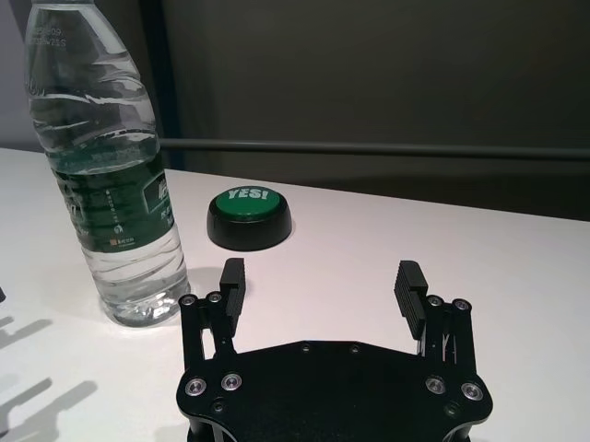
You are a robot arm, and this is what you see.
Question: How much jaw opening does the black-and-green button seen at (x=249, y=218) require in cm? A rough figure will do. Use a full sentence.
Answer: Side to side, the width of the black-and-green button seen at (x=249, y=218) is about 8 centimetres.

Question: What is the depth value of the black-and-green button seen at (x=249, y=218) in cm? A rough figure will do. Use a full sentence.
Answer: The distance from the camera to the black-and-green button seen at (x=249, y=218) is 34 centimetres.

